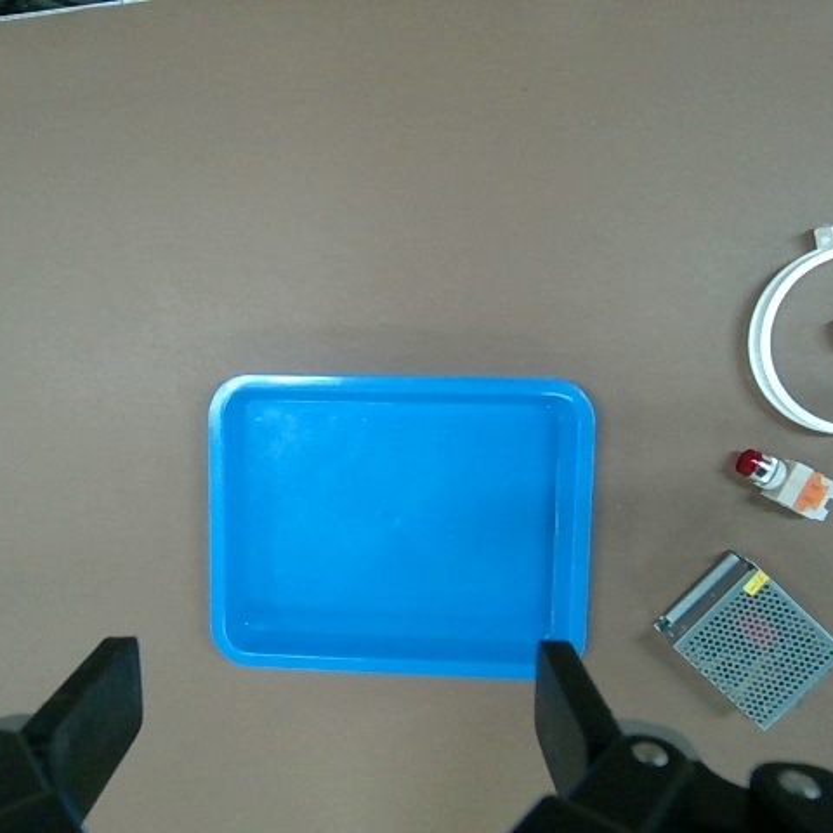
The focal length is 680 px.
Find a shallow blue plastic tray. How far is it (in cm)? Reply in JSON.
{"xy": [400, 519], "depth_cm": 61.6}
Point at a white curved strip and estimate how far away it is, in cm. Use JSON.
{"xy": [828, 235], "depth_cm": 55.8}
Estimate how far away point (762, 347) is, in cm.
57.0
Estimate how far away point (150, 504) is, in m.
0.633
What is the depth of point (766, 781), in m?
0.097
